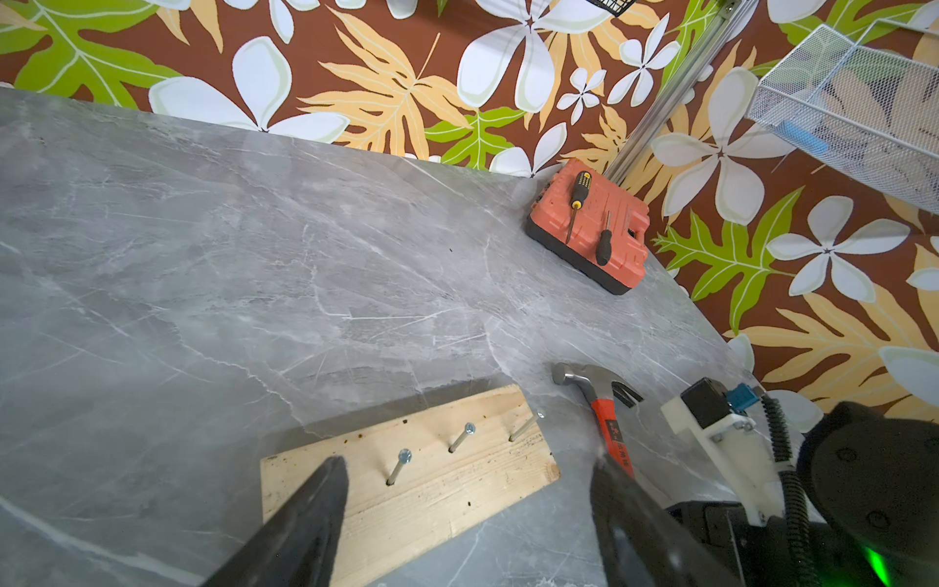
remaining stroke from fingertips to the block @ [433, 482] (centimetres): 8.3
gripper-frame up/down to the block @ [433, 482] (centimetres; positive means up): -12.3
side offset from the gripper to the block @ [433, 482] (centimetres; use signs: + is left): +2.3
